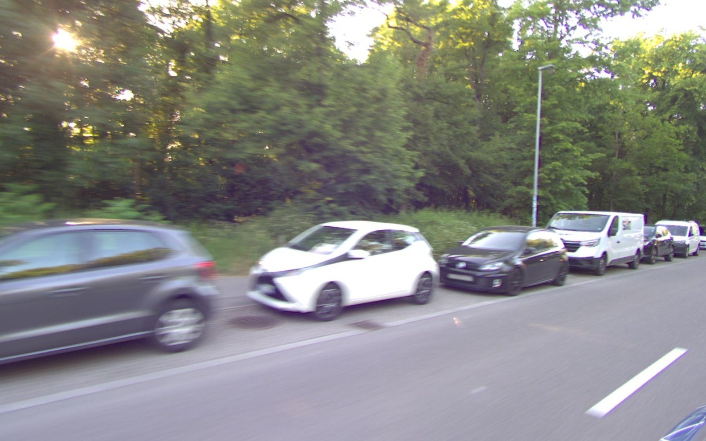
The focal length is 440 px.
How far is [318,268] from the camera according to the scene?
6715 millimetres

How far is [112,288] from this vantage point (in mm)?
4389

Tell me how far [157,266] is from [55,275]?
988mm

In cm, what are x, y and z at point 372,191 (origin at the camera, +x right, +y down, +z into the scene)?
(60, -90, 1450)

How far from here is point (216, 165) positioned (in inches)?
823

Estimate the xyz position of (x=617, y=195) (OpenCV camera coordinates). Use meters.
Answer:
(18.59, -1.68, 32.78)

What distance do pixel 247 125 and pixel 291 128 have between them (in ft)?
3.88

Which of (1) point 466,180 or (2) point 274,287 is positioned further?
(1) point 466,180

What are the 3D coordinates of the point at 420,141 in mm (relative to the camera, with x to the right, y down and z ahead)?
(3061, -3472, 20547)

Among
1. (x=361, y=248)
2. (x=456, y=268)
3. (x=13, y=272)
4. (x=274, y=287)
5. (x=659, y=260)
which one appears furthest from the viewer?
(x=659, y=260)

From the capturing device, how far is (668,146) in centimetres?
3570

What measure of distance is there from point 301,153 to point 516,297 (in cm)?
738

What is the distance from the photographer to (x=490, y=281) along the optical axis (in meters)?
9.49

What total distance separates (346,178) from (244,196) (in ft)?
29.6

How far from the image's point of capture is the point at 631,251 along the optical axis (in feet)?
51.9

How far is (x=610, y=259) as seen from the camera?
47.4 ft

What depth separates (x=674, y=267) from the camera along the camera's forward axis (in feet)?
55.3

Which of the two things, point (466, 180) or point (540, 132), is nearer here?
point (540, 132)

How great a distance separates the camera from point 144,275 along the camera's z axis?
462 centimetres

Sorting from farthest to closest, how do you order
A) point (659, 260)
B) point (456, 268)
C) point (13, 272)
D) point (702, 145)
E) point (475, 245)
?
point (702, 145), point (659, 260), point (475, 245), point (456, 268), point (13, 272)

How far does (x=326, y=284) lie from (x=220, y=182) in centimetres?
1429

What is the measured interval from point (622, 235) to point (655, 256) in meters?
5.23

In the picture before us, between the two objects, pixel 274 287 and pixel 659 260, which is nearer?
pixel 274 287
